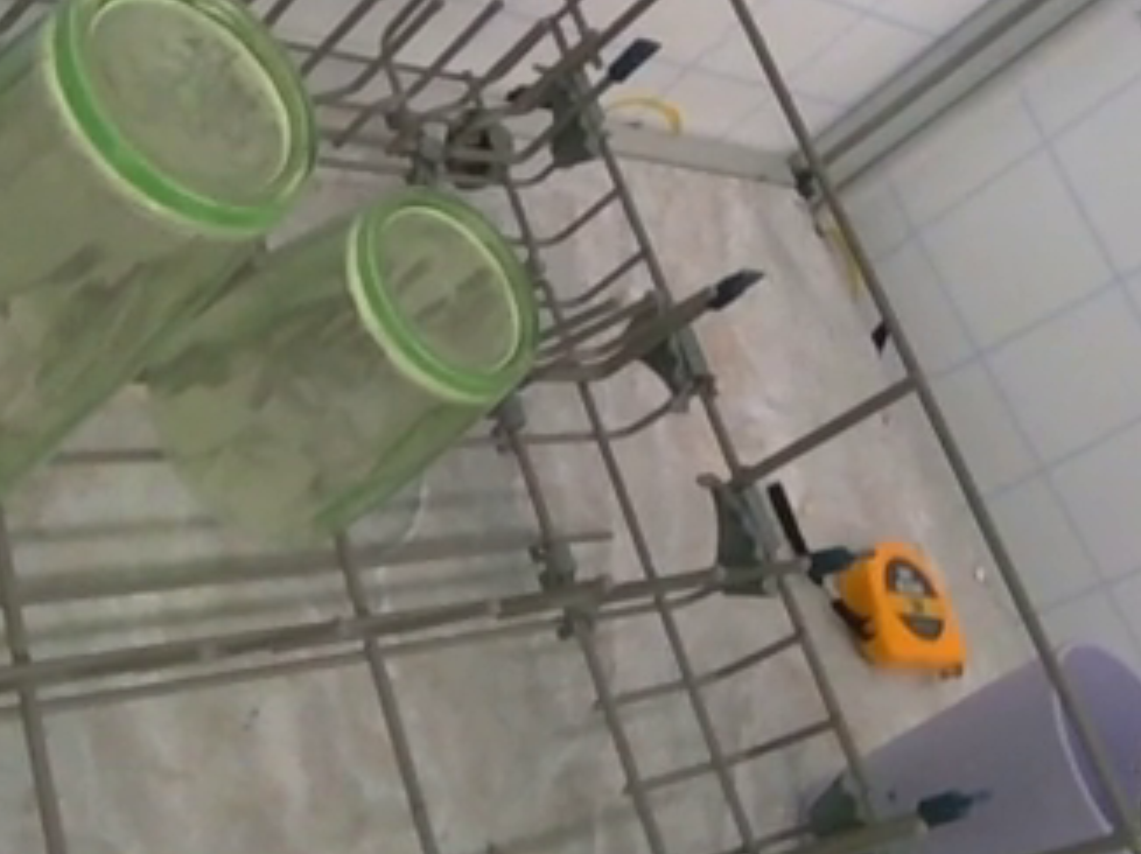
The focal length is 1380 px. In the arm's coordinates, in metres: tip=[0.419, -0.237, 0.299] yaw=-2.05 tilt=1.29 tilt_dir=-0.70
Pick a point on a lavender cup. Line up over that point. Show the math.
Lavender cup: at (1009, 792)
Where the gripper would land: below the picture
Offset right in the picture ≈ 0.347 m
Offset up in the picture ≈ 0.133 m
Picture right, in the arm's axes = (cos(yaw), sin(yaw)) = (cos(-2.05), sin(-2.05)) = (-0.461, -0.887)
Picture up, in the arm's axes = (-sin(yaw), cos(yaw)) = (0.887, -0.461)
Move = offset right * picture right + offset up * picture up = 0.347 * (-0.461, -0.887) + 0.133 * (0.887, -0.461) = (-0.042, -0.369) m
Target = tip + move = (0.419, -0.237) + (-0.042, -0.369) = (0.377, -0.606) m
Distance to move = sqrt((-0.042)^2 + (-0.369)^2) = 0.371 m
Lined up before the move (within 0.02 m)? 0.371 >= 0.02, so no
